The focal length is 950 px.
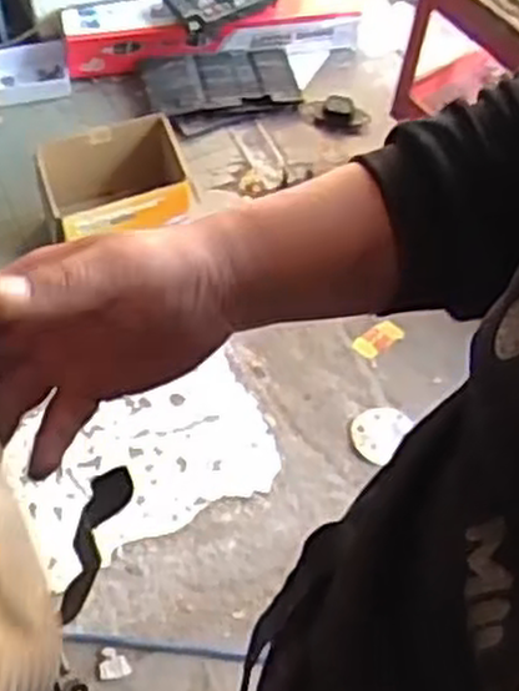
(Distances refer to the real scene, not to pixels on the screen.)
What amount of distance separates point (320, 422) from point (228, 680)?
18.26 inches

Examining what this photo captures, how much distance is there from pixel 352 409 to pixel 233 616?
0.426 metres

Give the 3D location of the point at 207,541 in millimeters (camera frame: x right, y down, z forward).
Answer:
(-87, 324, 1603)

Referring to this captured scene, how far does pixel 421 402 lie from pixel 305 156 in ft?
2.126

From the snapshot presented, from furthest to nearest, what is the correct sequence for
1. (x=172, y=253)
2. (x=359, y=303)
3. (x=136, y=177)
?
1. (x=136, y=177)
2. (x=359, y=303)
3. (x=172, y=253)

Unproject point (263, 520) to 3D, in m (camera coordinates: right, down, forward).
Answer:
(0.006, 0.293, 1.627)

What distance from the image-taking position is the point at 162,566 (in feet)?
5.192

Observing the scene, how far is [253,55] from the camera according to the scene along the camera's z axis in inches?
84.33

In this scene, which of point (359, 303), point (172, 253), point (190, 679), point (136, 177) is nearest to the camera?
point (172, 253)

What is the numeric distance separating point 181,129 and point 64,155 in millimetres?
333

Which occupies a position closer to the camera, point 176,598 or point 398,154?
point 398,154

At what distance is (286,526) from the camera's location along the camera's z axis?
1.627 metres

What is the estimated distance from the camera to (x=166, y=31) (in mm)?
2046

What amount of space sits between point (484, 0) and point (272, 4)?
61.4 centimetres

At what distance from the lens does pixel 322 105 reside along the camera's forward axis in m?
2.092

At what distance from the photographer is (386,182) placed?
498 mm

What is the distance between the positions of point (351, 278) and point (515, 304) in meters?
0.173

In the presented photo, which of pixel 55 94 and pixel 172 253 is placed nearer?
pixel 172 253

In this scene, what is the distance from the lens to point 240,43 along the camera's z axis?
2.138 meters

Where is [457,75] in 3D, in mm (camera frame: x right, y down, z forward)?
(412, -563, 1946)

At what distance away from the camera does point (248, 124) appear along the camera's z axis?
208.3 cm

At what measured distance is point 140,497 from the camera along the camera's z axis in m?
1.595

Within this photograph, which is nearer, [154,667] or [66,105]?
[154,667]
